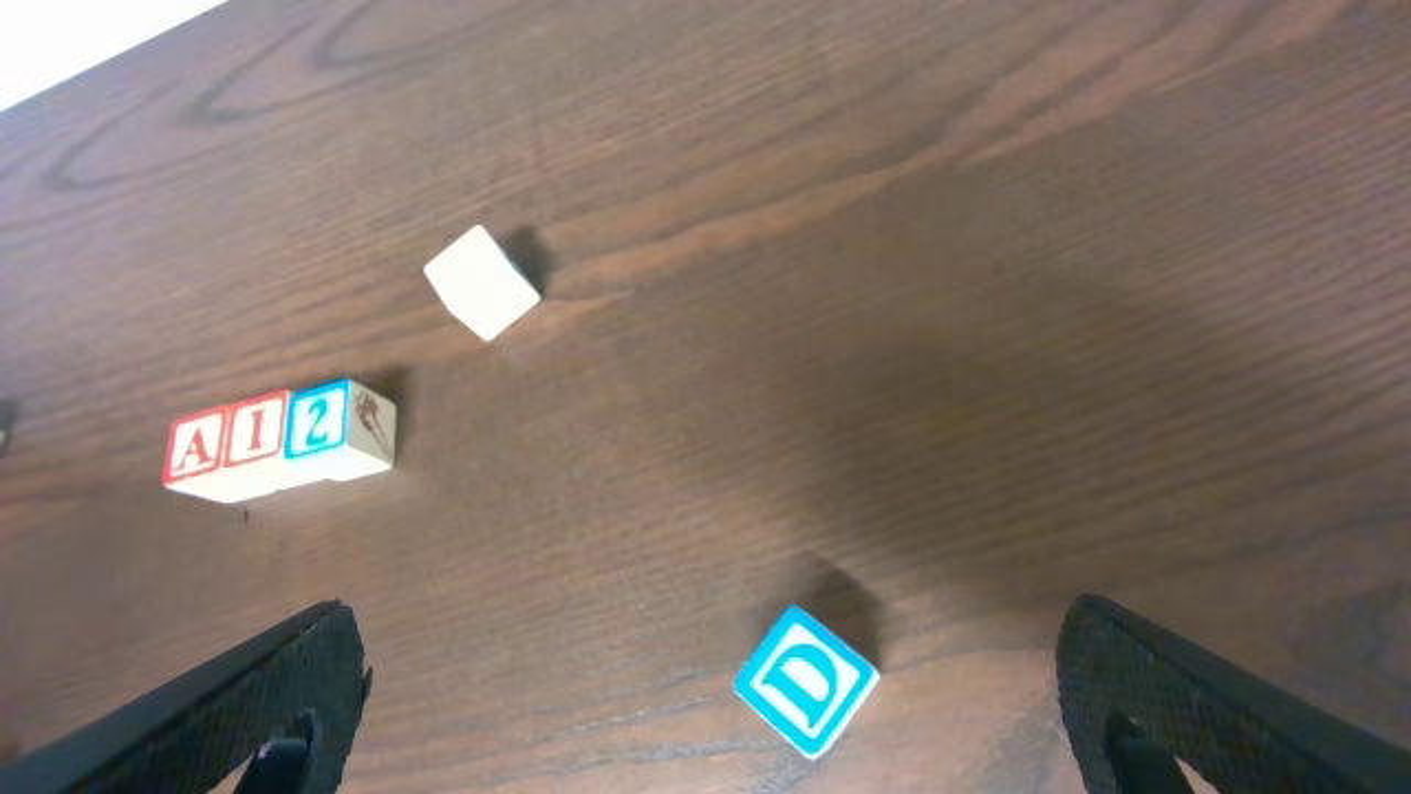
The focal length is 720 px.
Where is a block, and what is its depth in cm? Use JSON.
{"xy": [805, 682], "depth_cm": 19.9}
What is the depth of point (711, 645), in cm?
23.9
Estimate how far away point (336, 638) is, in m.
0.090
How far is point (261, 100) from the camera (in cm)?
42.4
